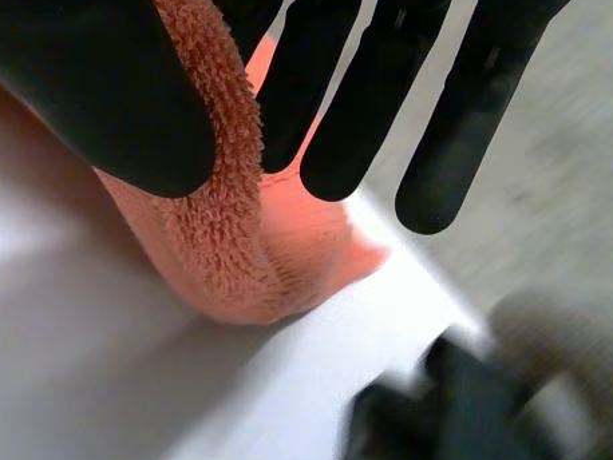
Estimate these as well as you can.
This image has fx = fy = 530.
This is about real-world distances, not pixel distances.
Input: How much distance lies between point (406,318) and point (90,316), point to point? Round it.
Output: 11 inches.
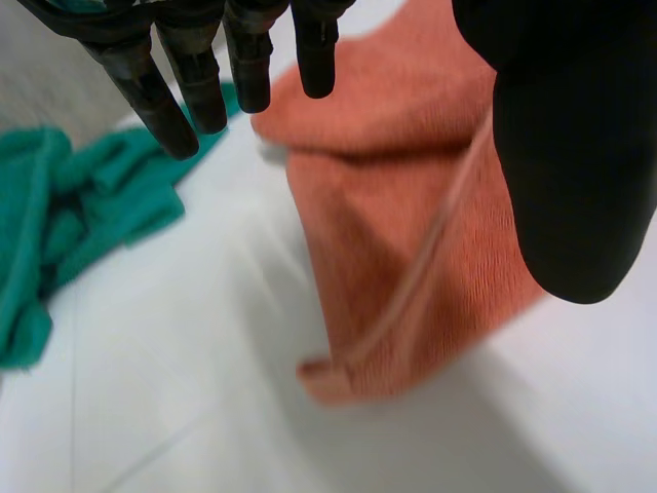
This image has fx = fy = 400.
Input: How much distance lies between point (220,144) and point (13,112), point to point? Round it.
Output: 15 inches.
